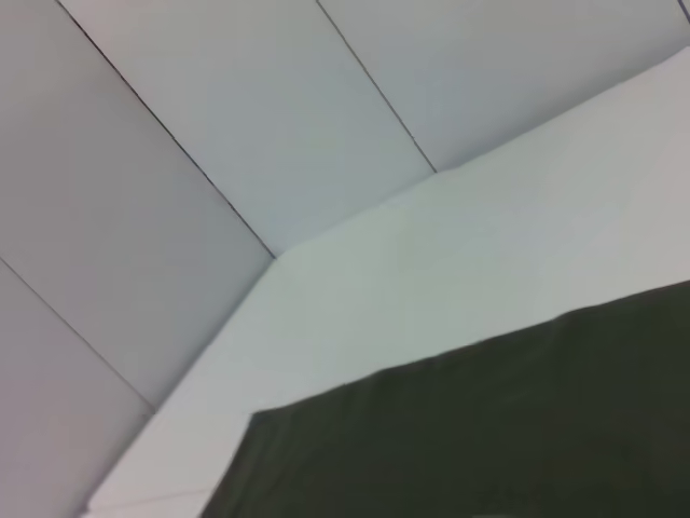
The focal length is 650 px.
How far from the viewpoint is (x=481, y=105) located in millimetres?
949

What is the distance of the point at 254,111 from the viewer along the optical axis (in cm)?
107.0

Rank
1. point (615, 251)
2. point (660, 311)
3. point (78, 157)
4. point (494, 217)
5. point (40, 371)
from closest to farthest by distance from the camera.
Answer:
point (660, 311), point (615, 251), point (494, 217), point (40, 371), point (78, 157)

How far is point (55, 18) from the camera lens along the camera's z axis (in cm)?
104.5

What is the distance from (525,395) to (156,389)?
0.696 metres

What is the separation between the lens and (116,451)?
932mm

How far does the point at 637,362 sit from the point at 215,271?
2.794 feet

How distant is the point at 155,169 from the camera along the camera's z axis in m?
1.120

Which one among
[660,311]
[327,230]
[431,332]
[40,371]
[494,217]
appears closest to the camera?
[660,311]

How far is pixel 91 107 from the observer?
105.6cm

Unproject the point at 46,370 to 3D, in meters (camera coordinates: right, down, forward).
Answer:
(-0.410, 0.149, 0.888)

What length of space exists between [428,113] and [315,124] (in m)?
0.187

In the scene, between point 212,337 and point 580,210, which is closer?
point 580,210

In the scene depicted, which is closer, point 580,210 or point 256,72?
point 580,210

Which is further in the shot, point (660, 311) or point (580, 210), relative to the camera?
point (580, 210)

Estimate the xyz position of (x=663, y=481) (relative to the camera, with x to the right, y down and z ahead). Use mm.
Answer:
(161, 114, 341)

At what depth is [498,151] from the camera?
94.5 cm

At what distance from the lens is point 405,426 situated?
532 mm

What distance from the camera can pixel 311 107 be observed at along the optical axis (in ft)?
3.394

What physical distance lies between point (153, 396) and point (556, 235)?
0.664m

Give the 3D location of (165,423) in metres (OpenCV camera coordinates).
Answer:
(-0.261, 0.229, 0.921)

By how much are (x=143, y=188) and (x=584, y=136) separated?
696 millimetres

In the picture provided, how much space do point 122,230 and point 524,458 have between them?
799 mm
